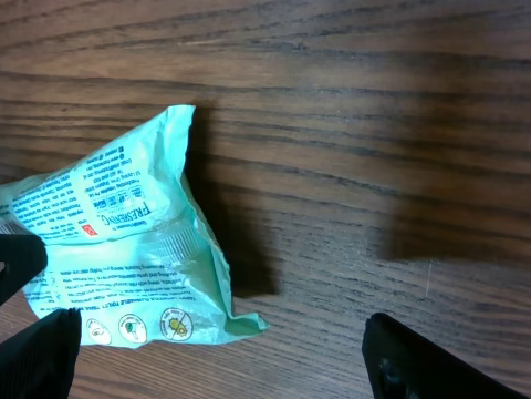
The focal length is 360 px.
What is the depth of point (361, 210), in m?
0.107
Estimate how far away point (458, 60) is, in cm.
8.4
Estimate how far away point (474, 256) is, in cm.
9.9
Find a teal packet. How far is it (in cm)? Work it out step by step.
Position in the image: (136, 269)
Edge pixels: (86, 157), (148, 340)
Span in the image = √((148 - 86)² + (340 - 157)²) = 193 px
Actual span ≈ 7.0 cm
Distance = focal length × actual span / span in the image = 360 × 7.0 / 193 = 13.1 cm
